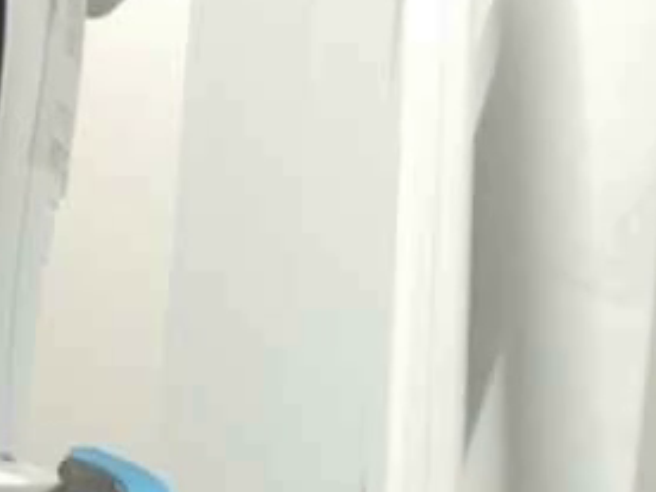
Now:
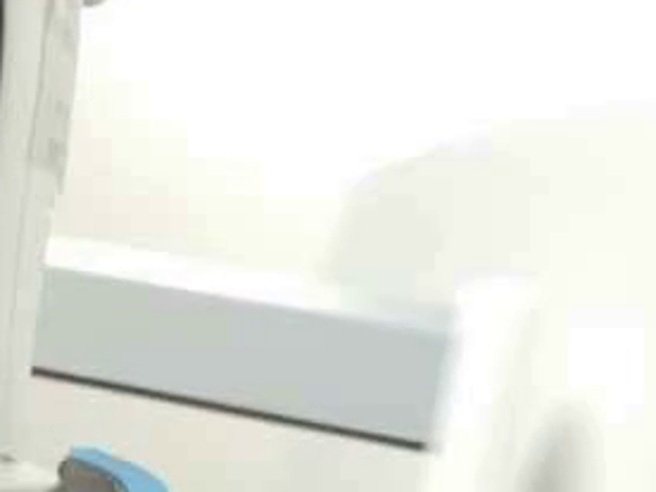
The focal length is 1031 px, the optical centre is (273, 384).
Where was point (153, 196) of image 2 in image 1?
out of view
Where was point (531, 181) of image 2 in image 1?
out of view
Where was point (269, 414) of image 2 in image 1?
out of view
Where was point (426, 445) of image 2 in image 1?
out of view
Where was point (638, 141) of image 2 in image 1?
out of view
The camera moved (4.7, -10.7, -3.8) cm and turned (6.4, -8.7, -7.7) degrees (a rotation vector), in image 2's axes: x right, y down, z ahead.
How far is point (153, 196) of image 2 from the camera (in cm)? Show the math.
Match in image 1: out of view, so can't triangulate
Depth ≈ 119.0 cm
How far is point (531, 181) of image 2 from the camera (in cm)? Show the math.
Match in image 1: out of view, so can't triangulate
Depth ≈ 42.2 cm
